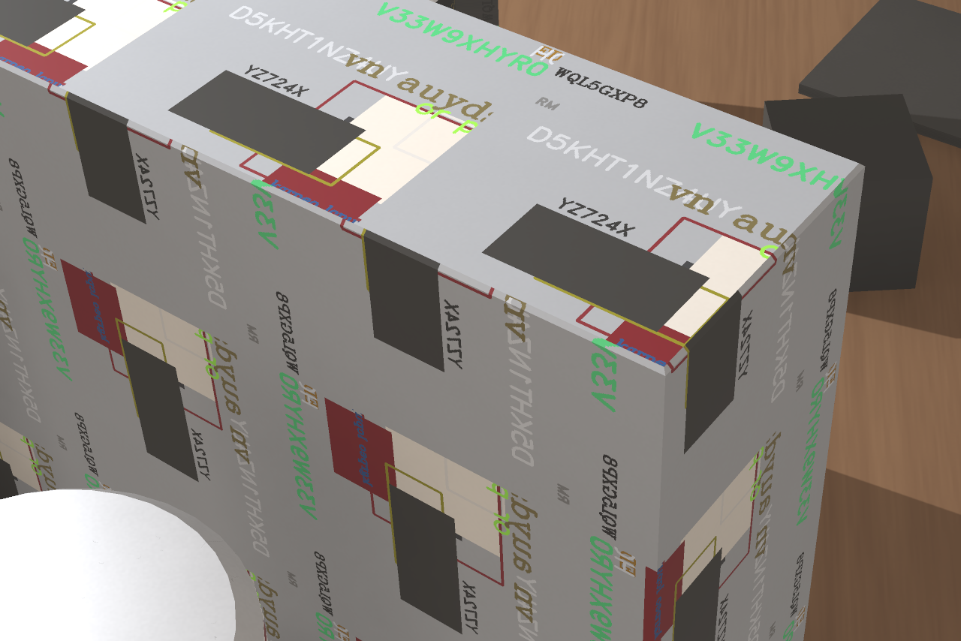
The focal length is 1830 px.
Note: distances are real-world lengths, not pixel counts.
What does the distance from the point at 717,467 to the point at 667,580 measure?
0.02 m

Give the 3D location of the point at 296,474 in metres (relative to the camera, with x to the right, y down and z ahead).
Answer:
(-0.036, 0.030, 0.355)

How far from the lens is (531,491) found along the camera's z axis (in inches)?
12.15

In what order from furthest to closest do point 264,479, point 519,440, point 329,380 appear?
1. point 264,479
2. point 329,380
3. point 519,440

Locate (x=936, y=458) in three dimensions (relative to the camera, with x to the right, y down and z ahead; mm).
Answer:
(116, 35, 468)

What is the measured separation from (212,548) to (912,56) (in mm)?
364

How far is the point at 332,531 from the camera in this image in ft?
1.18

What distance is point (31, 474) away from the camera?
435 millimetres

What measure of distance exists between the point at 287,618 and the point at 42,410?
0.07m

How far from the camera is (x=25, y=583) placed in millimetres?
304

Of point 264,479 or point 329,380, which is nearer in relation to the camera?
point 329,380

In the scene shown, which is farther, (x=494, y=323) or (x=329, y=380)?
(x=329, y=380)

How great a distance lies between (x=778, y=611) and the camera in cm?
36.6

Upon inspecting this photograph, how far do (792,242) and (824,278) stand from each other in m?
0.02

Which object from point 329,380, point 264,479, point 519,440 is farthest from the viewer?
point 264,479

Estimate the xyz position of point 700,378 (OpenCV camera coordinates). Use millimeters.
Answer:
(34, 9, 282)

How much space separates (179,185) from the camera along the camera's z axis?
0.32 m

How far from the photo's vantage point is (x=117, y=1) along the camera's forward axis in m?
0.35

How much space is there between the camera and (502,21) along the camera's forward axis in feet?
2.06

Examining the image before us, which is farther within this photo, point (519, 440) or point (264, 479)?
point (264, 479)

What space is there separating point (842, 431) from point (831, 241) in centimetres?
17.9

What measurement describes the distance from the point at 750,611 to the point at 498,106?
4.29 inches

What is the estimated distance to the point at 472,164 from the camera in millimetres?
308
